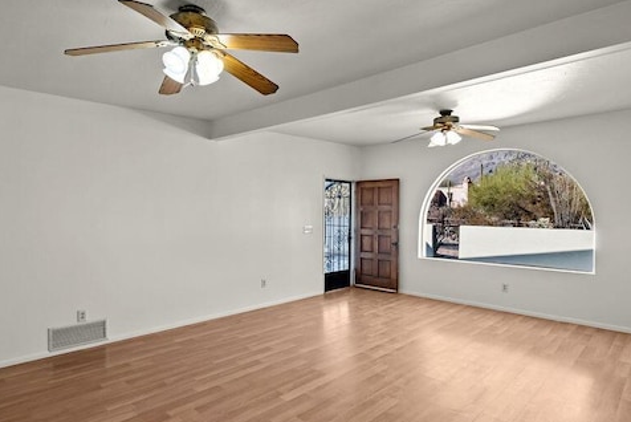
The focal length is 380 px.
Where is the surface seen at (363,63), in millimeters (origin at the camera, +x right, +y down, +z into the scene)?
(374, -1154, 2984)

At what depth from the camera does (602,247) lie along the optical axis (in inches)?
192

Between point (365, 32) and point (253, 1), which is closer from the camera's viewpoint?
point (253, 1)

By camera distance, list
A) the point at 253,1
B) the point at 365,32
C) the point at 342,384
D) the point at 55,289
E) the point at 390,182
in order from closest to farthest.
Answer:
the point at 253,1, the point at 365,32, the point at 342,384, the point at 55,289, the point at 390,182

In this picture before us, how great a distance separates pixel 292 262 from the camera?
19.9ft

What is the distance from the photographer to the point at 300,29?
2419mm

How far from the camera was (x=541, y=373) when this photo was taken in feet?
11.4

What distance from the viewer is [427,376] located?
337 centimetres

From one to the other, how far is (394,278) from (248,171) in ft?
10.5

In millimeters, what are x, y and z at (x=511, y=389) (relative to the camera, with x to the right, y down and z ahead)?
(1607, 1471, 3155)

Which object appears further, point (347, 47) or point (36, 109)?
point (36, 109)

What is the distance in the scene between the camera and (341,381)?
10.6 feet

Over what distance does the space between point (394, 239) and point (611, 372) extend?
11.9ft

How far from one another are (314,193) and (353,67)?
3508 mm

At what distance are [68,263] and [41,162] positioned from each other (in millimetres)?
1055

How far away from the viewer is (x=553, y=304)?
5.19 m

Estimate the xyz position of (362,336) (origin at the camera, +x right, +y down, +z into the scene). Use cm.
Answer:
(54, 146, 439)

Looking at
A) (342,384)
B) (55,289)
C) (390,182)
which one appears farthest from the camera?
(390,182)

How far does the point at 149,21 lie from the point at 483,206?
19.5ft

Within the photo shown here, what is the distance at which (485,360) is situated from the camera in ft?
12.3

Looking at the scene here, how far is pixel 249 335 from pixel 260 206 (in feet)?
6.46

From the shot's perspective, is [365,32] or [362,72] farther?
[362,72]

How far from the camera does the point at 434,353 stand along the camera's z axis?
3.90 metres
